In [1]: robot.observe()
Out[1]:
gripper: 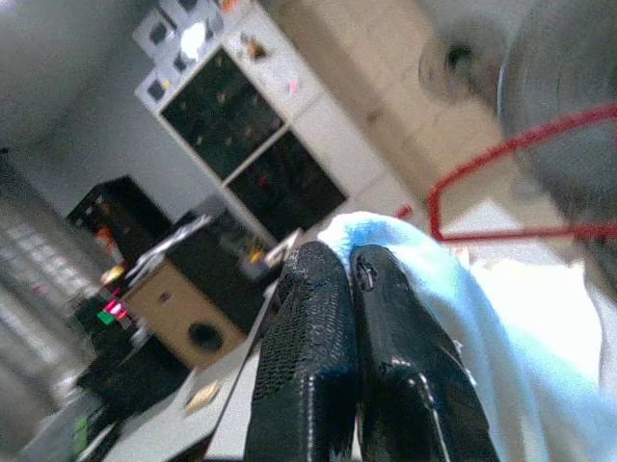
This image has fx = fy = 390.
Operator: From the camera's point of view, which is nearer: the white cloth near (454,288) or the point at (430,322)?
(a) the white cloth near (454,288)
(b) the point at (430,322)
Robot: (b)
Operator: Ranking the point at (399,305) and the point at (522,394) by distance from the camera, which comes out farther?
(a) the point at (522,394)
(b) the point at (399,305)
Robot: (a)
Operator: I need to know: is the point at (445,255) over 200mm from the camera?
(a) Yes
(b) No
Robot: (b)
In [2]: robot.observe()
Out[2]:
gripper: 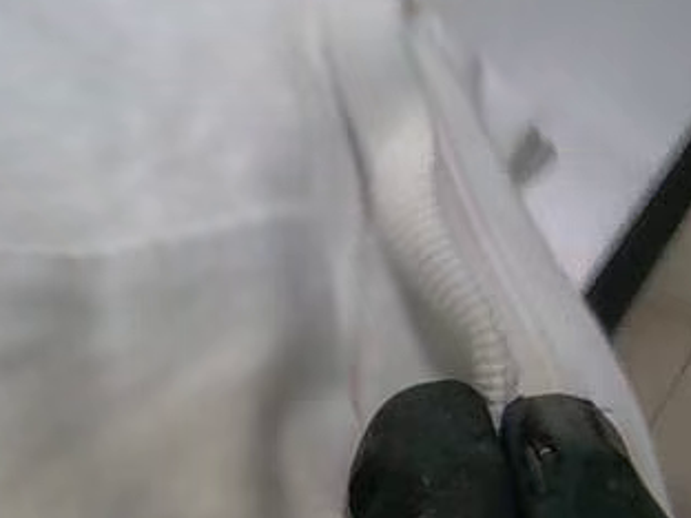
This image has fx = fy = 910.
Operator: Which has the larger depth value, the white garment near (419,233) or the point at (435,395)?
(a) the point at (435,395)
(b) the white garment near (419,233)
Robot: (b)
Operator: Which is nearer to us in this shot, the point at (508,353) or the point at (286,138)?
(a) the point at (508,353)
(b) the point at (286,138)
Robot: (a)
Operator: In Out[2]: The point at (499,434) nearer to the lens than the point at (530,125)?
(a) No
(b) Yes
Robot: (b)
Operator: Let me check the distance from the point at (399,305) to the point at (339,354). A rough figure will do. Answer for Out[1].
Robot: 14mm.
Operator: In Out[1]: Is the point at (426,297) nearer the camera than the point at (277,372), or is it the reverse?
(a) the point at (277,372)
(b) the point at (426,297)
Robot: (a)
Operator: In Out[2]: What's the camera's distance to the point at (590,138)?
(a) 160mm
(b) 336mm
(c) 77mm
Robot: (a)
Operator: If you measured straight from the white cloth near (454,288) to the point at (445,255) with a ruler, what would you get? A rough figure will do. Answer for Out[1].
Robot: 11mm.
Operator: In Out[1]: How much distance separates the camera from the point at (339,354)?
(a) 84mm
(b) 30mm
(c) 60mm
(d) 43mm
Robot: (c)
